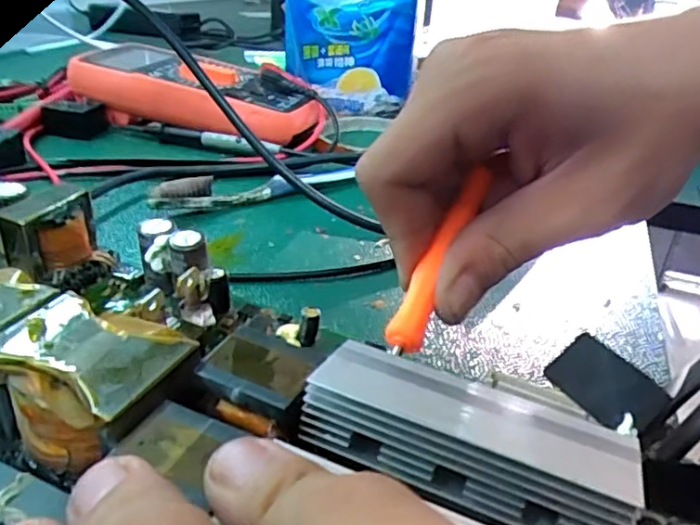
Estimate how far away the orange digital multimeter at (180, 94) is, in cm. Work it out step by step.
Edges: (67, 65), (320, 120)
True span ≈ 18.2 cm
Span in pixels = √((320 − 67)² + (120 − 65)²) = 259 px
Focal length ≈ 620 px
Depth = focal length × true span / span in pixels = 620 × 18.2 / 259 = 43.6 cm
